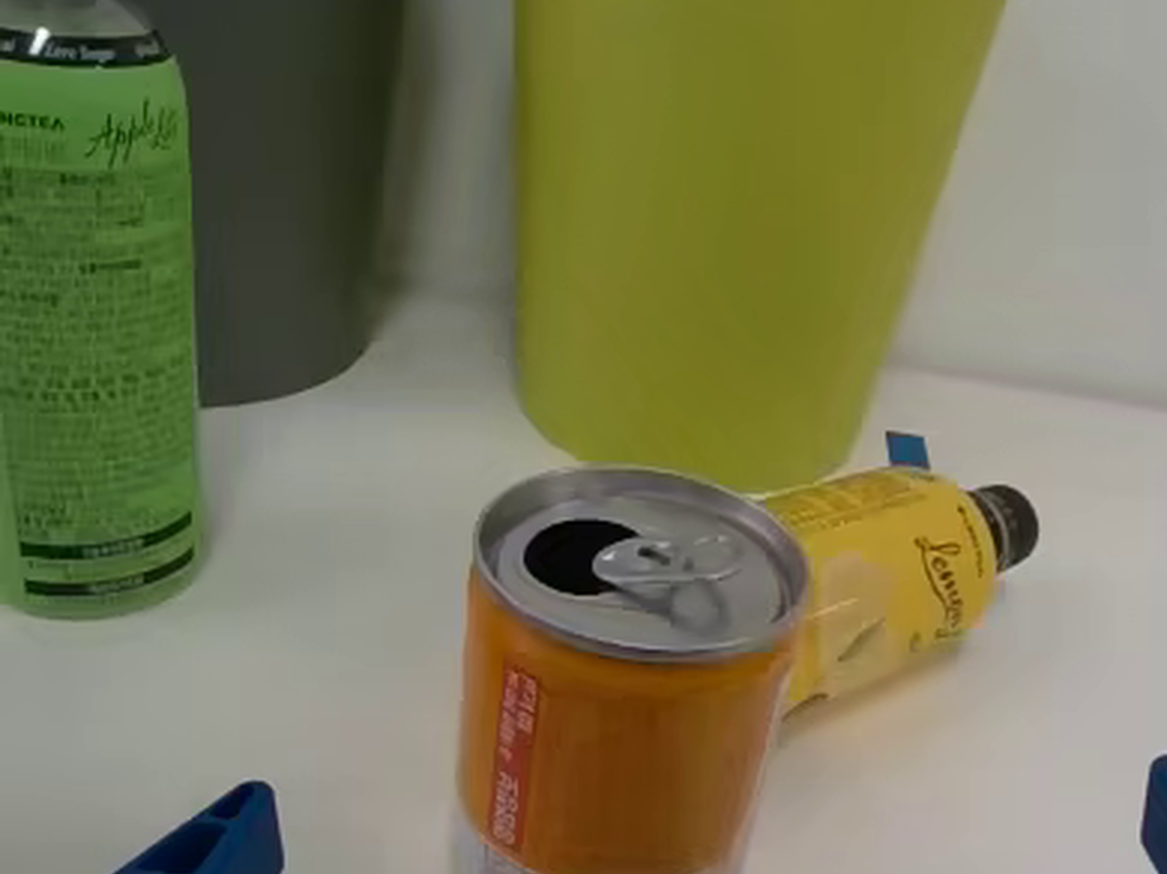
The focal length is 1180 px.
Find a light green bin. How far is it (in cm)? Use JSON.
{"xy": [746, 166], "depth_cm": 40.6}
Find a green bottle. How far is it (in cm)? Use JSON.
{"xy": [91, 255], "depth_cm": 29.8}
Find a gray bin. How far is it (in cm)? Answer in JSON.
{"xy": [252, 76], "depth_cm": 41.7}
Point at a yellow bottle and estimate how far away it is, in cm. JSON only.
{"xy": [869, 597], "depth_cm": 33.8}
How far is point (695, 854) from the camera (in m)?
0.182
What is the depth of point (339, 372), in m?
0.521
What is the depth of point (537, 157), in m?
0.448
